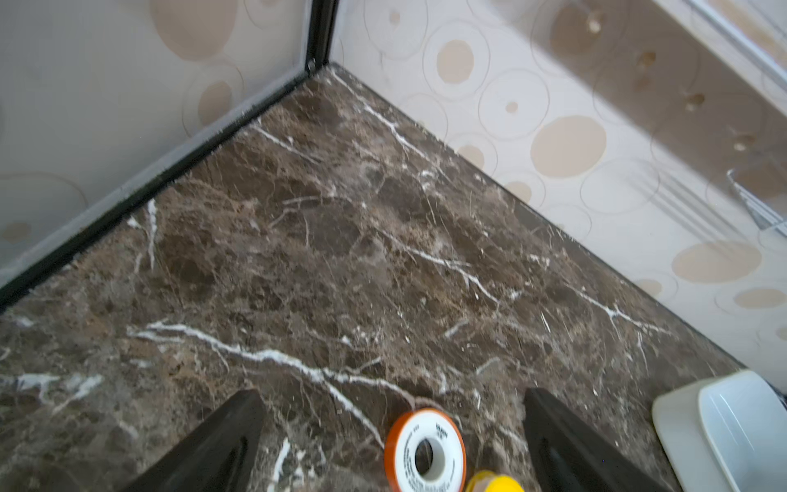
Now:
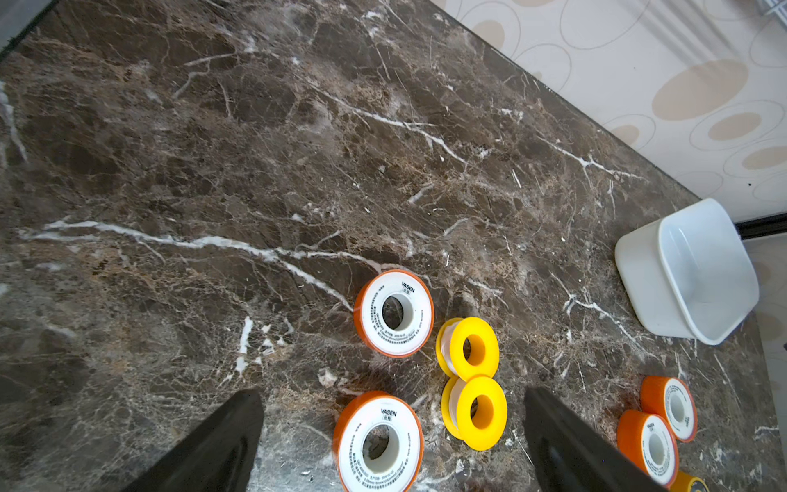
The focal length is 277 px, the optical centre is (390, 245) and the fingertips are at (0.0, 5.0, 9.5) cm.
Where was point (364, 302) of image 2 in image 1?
[399, 442]
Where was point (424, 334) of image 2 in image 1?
[455, 489]
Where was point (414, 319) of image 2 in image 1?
[446, 470]
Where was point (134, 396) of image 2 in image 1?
out of view
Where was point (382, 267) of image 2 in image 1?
[415, 401]
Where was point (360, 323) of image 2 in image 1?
[392, 466]
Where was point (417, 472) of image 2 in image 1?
out of view
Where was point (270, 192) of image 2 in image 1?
[327, 314]
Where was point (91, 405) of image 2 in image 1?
out of view
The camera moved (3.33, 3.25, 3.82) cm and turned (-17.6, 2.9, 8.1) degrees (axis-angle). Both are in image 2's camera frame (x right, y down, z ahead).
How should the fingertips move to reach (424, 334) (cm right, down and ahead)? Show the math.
Match in image 1: (455, 489)
Lens distortion: small
Without the rotation = (455, 489) rotated by (17.6, -2.9, -8.1) degrees = (452, 358)
Shift in x = 452 - 424 = 28 px
Pixels from centre = 452 - 390 = 62 px
Depth = (focal length * move right - pixels from centre * move ahead) / shift = (277 * 3.33 - 62 * 3.82) / 28 = (922.41 - 236.84) / 28 = 685.57 / 28 = 24.5 cm
Right of the camera: about 3.0 cm
Down from the camera: about 7.4 cm
Offset = (right, down, depth) - fingertips = (3.0, 7.4, 24.5) - (0.0, 5.0, 9.5) = (3.0, 2.4, 15.0) cm
Between the fingers? no
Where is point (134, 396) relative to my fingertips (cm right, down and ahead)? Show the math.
Match in image 1: out of view, so can't triangulate
Depth by eye: about 18.8 cm
Right of the camera: about -17.5 cm
Down from the camera: about 9.7 cm
Offset = (right, down, depth) - fingertips = (-17.5, 9.7, 18.8) - (0.0, 5.0, 9.5) = (-17.5, 4.7, 9.3) cm
Between the fingers? no
